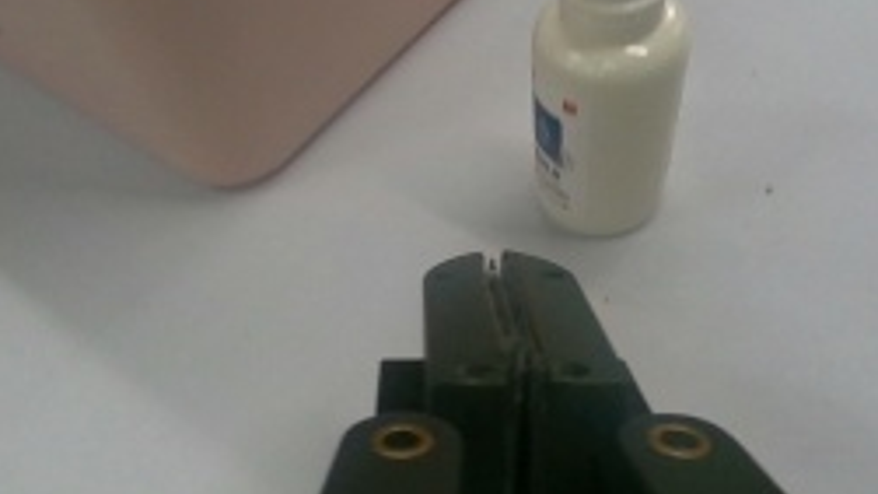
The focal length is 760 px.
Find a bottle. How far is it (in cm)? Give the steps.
Location: (606, 82)
Opposite edges: (533, 45), (690, 45)
Apparent size = 690 - 533 = 157 px
Actual size ~ 3.0 cm
Depth = focal length * actual size / apparent size = 760 * 3.0 / 157 = 14.5 cm
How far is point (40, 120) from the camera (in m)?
0.24
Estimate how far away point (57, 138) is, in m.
0.23
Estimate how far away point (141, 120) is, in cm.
19.0
